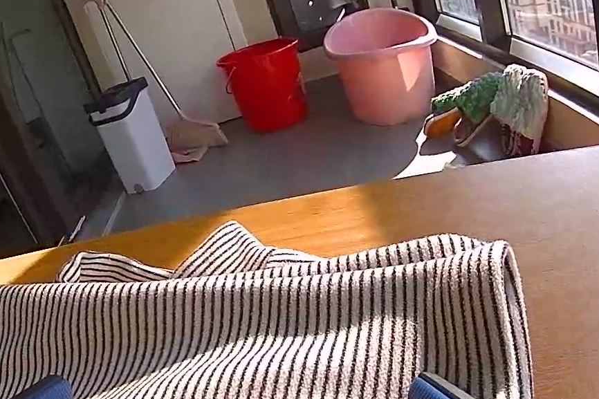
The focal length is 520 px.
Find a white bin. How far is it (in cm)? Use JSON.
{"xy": [126, 122], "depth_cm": 174.6}
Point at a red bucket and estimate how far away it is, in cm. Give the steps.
Location: (265, 72)
Edge pixels: (233, 95), (301, 78)
Size in pixels = √((301 - 233)² + (95 - 78)²) = 70 px
Physical size ≈ 27.7 cm
Depth = focal length × physical size / size in pixels = 520 × 27.7 / 70 = 205.8 cm
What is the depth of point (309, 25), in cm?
213.3
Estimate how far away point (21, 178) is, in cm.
149.0
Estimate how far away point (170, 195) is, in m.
1.825
